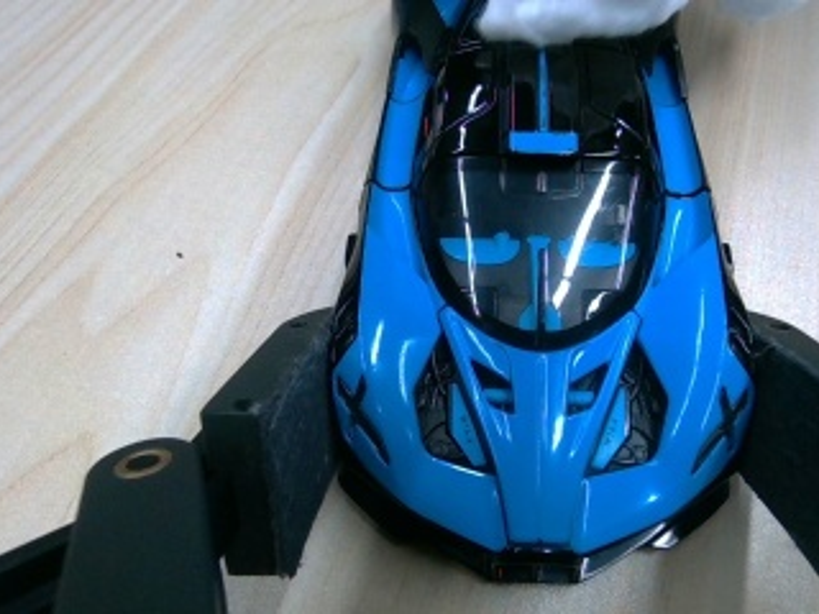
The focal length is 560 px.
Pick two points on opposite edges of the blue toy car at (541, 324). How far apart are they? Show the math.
Actual size ≈ 8.2 cm
Opposite edges: (541, 49), (541, 579)
Apparent size = 579 − 49 = 530 px
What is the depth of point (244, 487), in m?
0.064
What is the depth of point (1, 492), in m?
0.100
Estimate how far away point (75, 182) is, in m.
0.134
